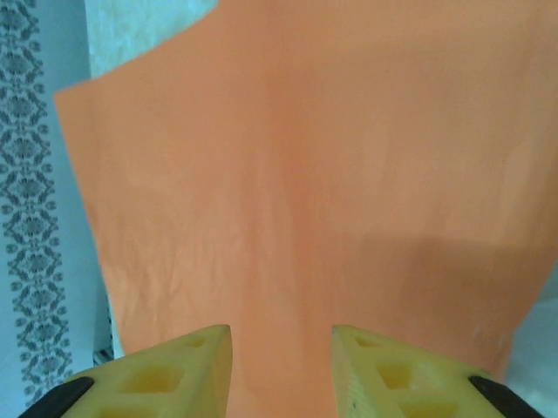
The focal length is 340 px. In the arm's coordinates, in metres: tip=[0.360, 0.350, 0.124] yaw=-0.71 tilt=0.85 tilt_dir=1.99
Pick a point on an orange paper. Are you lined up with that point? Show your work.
Orange paper: pixel (307, 165)
Where the gripper would land, going straight down: (438, 262)
Offset right in the image ≈ -0.079 m
Offset up in the image ≈ 0.048 m
Image right, in the arm's axes = (cos(yaw), sin(yaw)) = (cos(-0.71), sin(-0.71)) = (0.758, -0.652)
Image up, in the arm's axes = (-sin(yaw), cos(yaw)) = (0.652, 0.758)
Move = offset right × image right + offset up × image up = -0.079 × (0.758, -0.652) + 0.048 × (0.652, 0.758) = (-0.029, 0.088) m
Target = tip + move = (0.360, 0.350) + (-0.029, 0.088) = (0.331, 0.438) m
Length of the move = √((-0.029)² + 0.088²) = 0.093 m
Lined up (within 0.02 m)? 0.093 ≥ 0.02, so no
